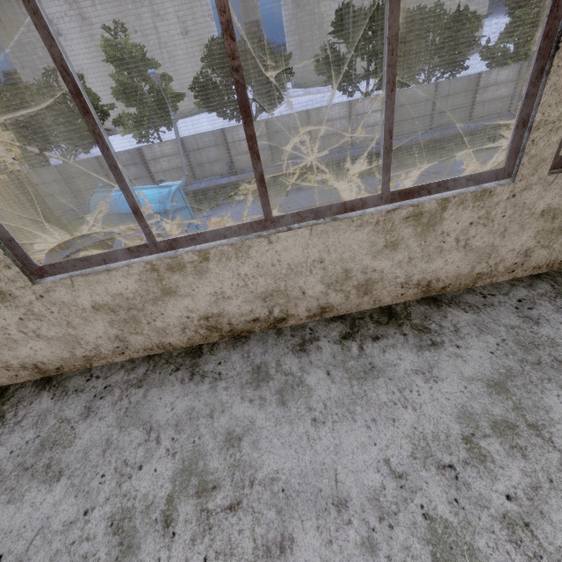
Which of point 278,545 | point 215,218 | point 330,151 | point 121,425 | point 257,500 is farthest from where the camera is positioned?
point 330,151

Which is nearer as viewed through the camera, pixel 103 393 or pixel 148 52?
pixel 103 393

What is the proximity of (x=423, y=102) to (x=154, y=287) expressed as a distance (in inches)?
936

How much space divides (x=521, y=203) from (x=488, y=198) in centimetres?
25

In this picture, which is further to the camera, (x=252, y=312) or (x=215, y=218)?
(x=215, y=218)

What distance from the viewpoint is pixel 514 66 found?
18688mm

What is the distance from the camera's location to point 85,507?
1.44 m

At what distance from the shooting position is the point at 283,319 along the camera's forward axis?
7.04ft

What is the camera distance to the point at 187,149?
63.6 feet

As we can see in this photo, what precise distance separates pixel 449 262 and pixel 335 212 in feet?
3.14

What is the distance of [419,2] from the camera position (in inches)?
2463

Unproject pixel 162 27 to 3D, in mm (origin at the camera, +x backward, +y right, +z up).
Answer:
(-64875, -27268, 58489)

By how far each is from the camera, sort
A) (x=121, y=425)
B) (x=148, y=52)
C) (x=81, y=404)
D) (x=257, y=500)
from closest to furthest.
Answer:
1. (x=257, y=500)
2. (x=121, y=425)
3. (x=81, y=404)
4. (x=148, y=52)

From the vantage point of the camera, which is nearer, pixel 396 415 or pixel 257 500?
pixel 257 500

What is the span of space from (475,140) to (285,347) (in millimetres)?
23441

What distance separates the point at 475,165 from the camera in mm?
15945

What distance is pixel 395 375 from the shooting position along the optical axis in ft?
5.62

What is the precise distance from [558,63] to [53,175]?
1006 inches

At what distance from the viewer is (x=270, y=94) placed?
70.5 feet

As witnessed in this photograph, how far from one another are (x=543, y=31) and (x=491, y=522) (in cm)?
218

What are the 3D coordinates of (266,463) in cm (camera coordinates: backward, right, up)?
(-146, -8, -94)

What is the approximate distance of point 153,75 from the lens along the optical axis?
53.0ft

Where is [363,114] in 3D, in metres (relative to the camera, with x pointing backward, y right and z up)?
(-19.36, 5.72, 11.46)
